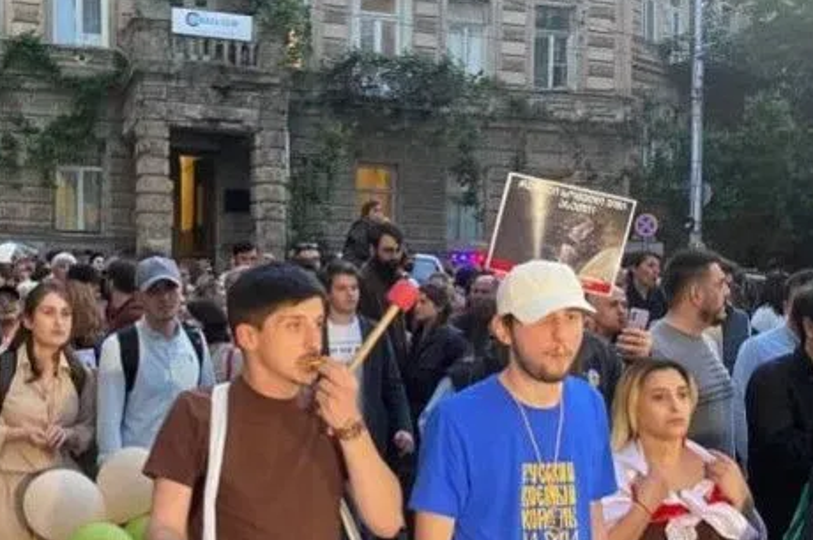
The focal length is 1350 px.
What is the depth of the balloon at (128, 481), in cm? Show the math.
Opposite edges: (124, 448), (124, 523)
Actual span ≈ 29.7 cm
Span in the image = 523 - 448 = 75 px
Depth = focal length × actual span / span in the image = 1350 × 29.7 / 75 = 534.6 cm
